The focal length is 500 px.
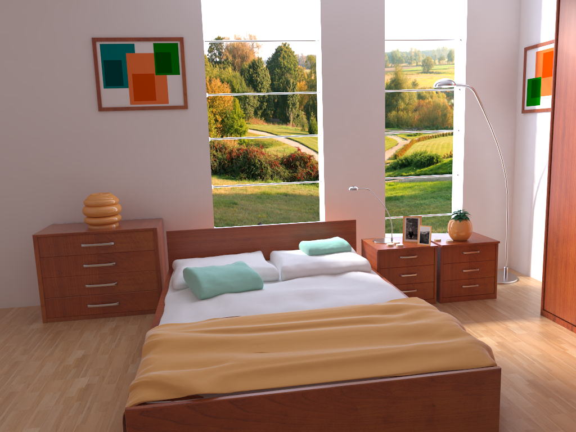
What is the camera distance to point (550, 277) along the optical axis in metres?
3.17

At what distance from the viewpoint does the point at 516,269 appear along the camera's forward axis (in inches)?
169

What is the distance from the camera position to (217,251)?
12.2 ft

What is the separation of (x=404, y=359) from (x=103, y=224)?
93.1 inches

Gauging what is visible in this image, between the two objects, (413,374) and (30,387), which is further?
(30,387)

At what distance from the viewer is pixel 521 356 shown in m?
2.69

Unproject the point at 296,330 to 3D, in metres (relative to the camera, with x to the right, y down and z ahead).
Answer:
(0.04, 0.53, 2.31)

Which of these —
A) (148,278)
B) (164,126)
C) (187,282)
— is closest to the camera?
(187,282)

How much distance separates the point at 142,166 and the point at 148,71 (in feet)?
2.30

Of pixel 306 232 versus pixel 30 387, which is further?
pixel 306 232

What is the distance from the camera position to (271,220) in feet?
20.1

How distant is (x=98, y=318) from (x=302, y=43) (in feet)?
12.8

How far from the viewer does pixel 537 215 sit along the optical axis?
13.0ft

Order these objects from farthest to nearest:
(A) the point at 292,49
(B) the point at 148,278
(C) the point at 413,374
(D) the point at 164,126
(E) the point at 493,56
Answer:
(A) the point at 292,49 → (E) the point at 493,56 → (D) the point at 164,126 → (B) the point at 148,278 → (C) the point at 413,374

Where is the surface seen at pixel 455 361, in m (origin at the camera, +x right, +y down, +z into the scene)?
(0.67, 0.58, 1.99)

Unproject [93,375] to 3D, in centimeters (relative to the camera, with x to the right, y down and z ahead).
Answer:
(-103, 85, 265)

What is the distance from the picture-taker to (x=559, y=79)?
2.98 metres

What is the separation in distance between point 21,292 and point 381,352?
2960 millimetres

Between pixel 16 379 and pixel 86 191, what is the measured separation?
60.1 inches

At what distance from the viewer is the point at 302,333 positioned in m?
2.24

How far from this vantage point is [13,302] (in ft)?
12.4

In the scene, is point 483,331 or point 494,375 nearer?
point 494,375

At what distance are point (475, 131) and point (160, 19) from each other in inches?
104
